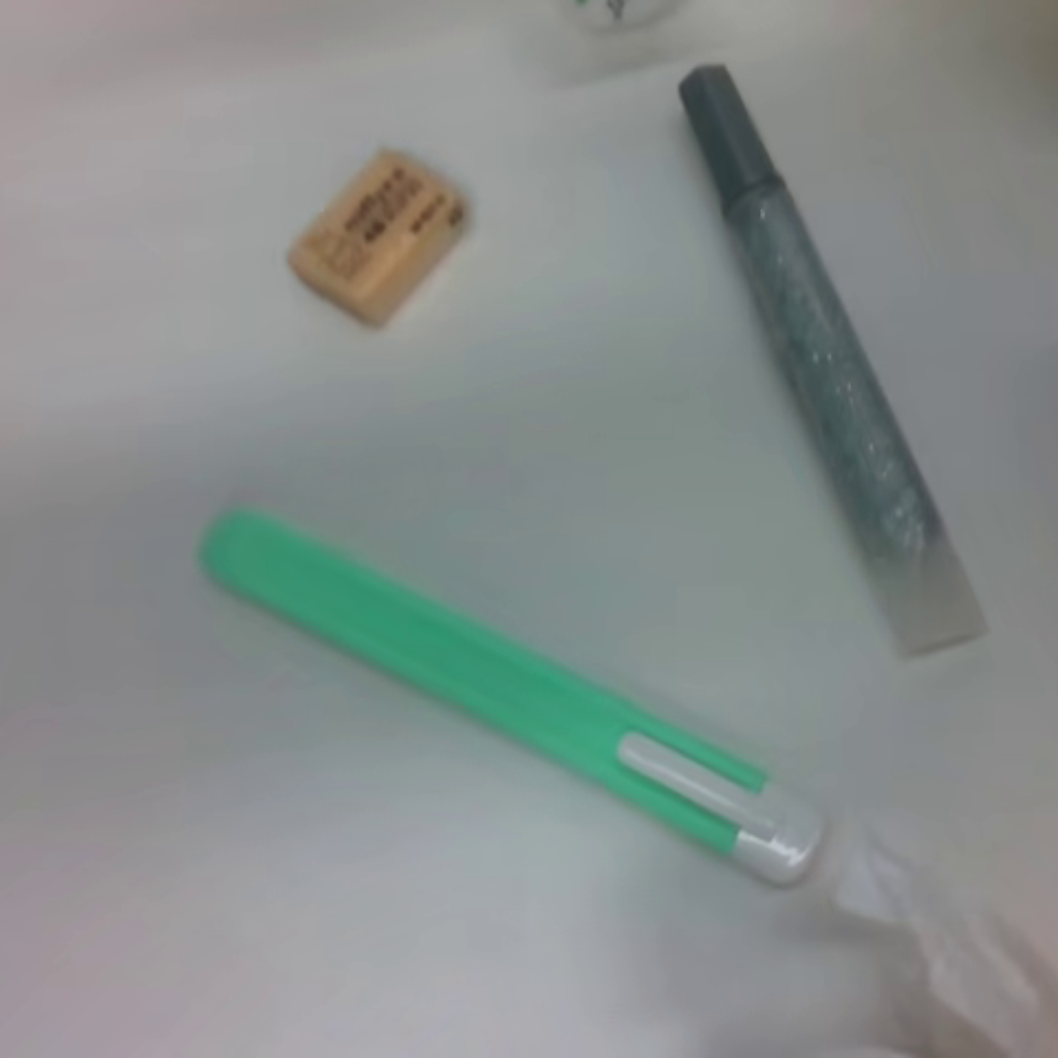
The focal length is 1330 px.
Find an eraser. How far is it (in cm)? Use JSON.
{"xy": [397, 219], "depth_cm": 26.8}
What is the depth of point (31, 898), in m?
0.23
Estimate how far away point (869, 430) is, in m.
0.24
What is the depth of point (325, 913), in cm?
22.9
